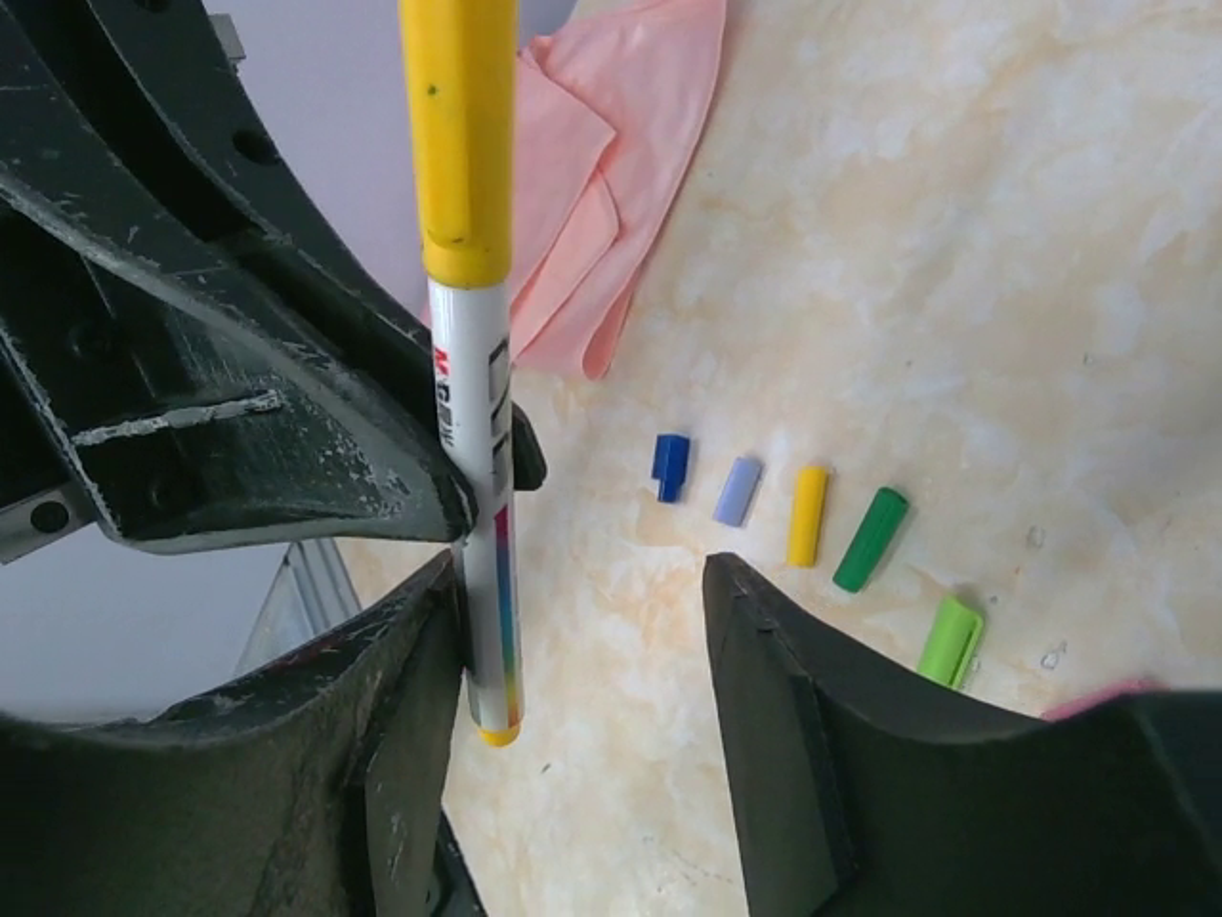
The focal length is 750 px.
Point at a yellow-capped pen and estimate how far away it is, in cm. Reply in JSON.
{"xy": [461, 42], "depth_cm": 7.1}
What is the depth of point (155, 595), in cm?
69.7
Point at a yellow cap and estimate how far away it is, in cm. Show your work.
Position in the image: (812, 478)
Endpoints: (799, 566), (814, 466)
Apparent size = sqrt((814 - 799)^2 + (566 - 466)^2) = 101 px
True size: about 4.1 cm
Distance = focal length * true size / apparent size = 750 * 4.1 / 101 = 30.4 cm
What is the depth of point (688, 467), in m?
0.37
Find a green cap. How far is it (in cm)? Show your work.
Position in the image: (888, 507)
Endpoints: (847, 588), (897, 491)
Apparent size = sqrt((897 - 847)^2 + (588 - 491)^2) = 109 px
True size: about 4.1 cm
Distance = focal length * true size / apparent size = 750 * 4.1 / 109 = 28.2 cm
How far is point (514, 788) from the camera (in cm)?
42.2
